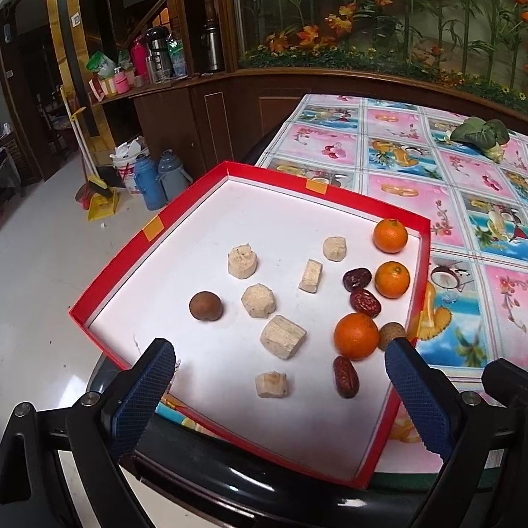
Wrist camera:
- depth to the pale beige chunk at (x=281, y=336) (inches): 7.5
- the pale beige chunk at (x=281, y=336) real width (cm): 2.8
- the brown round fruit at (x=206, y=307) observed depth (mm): 211
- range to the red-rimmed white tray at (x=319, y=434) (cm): 16.2
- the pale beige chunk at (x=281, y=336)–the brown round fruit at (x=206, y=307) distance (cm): 6.4
